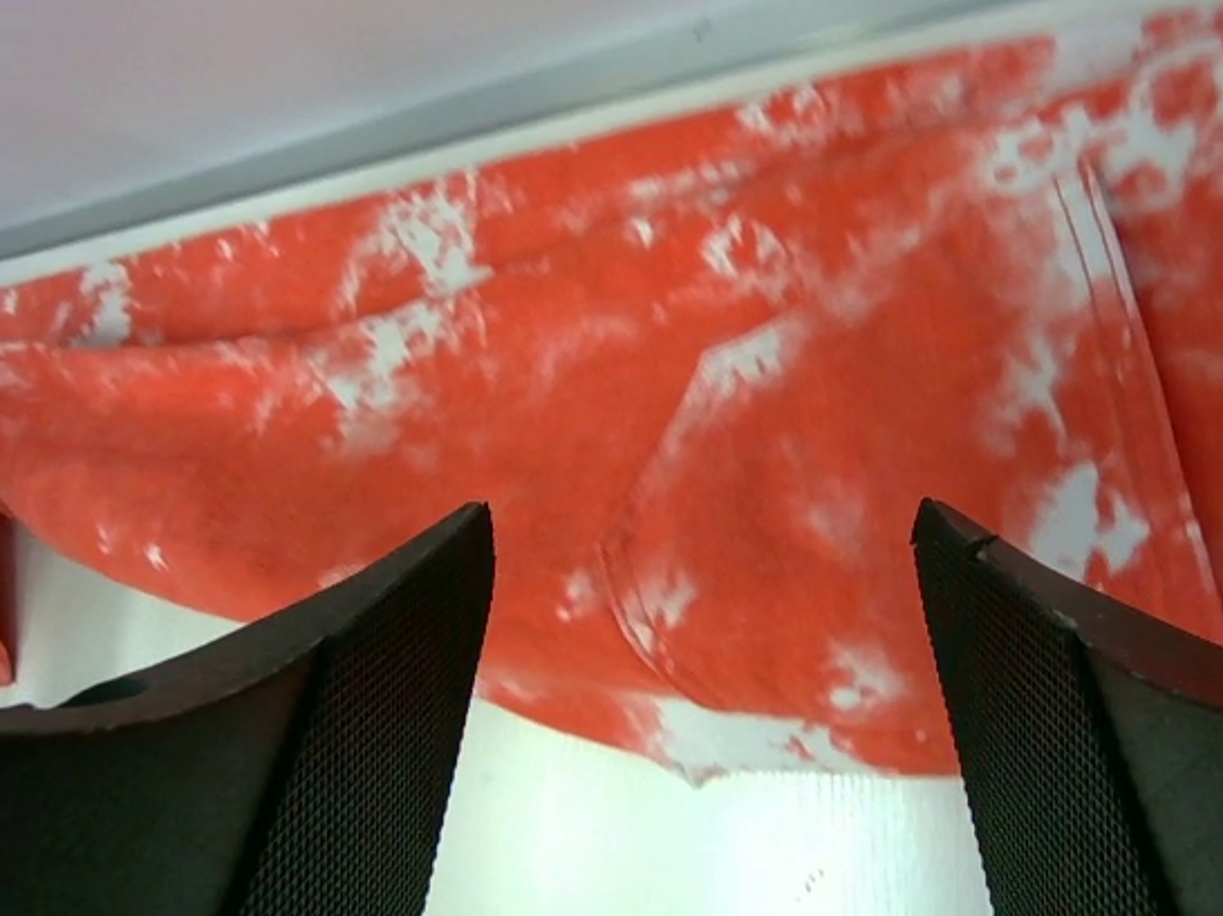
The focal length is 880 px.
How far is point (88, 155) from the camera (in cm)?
51.4
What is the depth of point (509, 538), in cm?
31.0
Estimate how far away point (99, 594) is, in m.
0.501
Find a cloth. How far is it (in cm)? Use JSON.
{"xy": [1083, 285], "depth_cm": 21.9}
